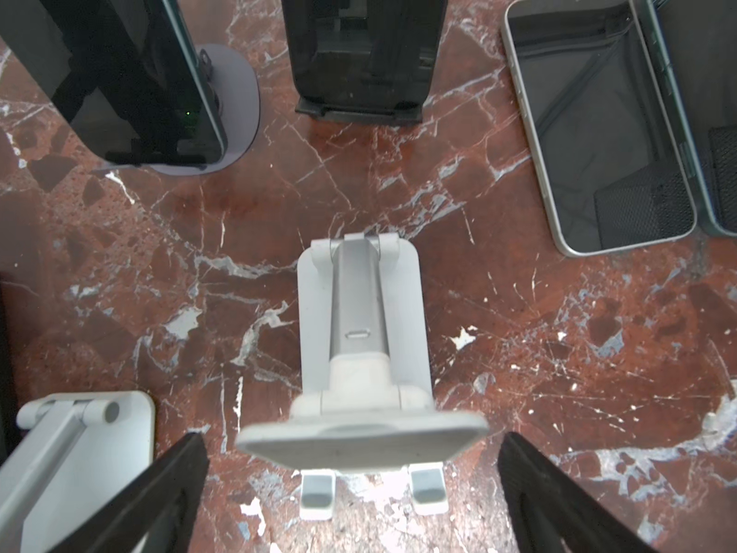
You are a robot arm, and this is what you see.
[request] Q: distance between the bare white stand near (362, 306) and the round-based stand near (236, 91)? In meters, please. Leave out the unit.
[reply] 0.159
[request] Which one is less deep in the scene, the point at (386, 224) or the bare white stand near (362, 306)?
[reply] bare white stand near (362, 306)
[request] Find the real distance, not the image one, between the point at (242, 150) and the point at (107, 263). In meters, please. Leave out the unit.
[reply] 0.103
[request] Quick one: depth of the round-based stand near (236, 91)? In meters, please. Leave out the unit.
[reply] 0.190
